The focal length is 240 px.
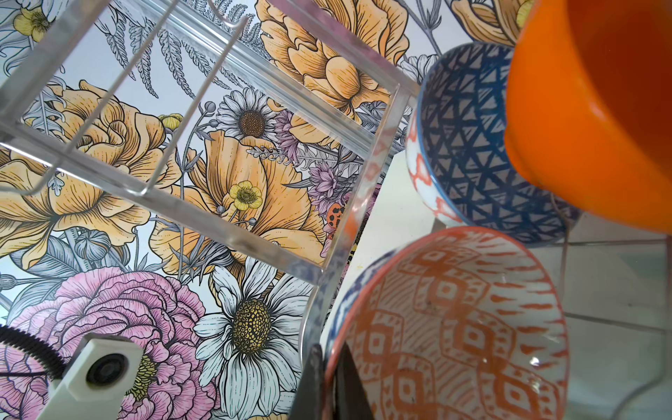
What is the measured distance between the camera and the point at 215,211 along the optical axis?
47.3 centimetres

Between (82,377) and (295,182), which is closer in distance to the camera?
(82,377)

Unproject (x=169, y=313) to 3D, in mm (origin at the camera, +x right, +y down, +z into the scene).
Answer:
(-304, 163, 449)

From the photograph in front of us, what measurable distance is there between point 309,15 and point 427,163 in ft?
0.466

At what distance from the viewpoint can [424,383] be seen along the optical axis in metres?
0.131

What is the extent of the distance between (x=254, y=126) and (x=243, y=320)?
38.0cm

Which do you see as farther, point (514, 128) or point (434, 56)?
point (434, 56)

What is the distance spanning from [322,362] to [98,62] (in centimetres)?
61.7

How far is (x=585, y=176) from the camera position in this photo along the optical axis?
7.4 cm

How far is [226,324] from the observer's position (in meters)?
0.478

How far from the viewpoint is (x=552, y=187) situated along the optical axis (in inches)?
3.64

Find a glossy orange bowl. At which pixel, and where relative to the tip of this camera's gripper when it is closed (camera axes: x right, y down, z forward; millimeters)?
(589, 119), offset (74, -77, -29)

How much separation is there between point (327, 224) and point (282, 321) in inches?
8.71

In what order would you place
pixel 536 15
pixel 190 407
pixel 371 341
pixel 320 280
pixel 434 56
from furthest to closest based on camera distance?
1. pixel 190 407
2. pixel 434 56
3. pixel 320 280
4. pixel 371 341
5. pixel 536 15

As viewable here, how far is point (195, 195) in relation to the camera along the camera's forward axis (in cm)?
46.3

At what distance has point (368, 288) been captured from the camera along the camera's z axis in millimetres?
77

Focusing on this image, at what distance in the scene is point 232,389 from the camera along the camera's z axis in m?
0.480

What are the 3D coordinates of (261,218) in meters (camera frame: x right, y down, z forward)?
(-0.144, -0.007, 0.501)
